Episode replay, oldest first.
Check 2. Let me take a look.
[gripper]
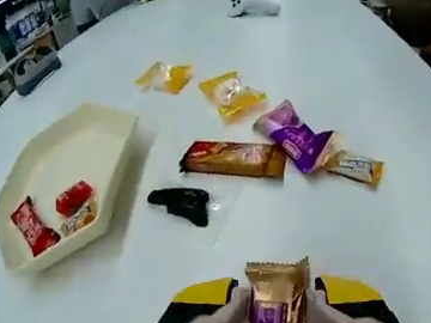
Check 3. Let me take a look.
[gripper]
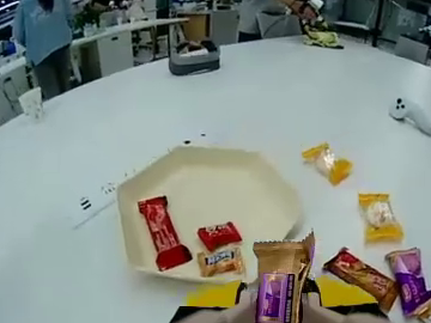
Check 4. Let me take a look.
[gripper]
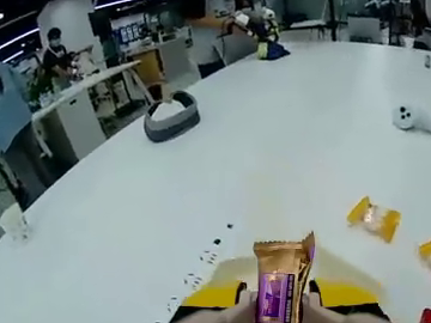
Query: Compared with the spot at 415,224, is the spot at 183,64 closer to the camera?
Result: no
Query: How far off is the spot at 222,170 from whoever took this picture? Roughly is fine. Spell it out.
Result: fifty-one centimetres
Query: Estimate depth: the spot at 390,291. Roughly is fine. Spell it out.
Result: twenty-one centimetres
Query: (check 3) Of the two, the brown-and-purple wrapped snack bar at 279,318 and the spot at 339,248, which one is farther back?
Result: the spot at 339,248
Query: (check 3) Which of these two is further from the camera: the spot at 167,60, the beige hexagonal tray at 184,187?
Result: the spot at 167,60
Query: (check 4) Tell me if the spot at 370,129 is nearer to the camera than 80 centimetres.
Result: yes
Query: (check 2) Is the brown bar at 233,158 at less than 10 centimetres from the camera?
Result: no
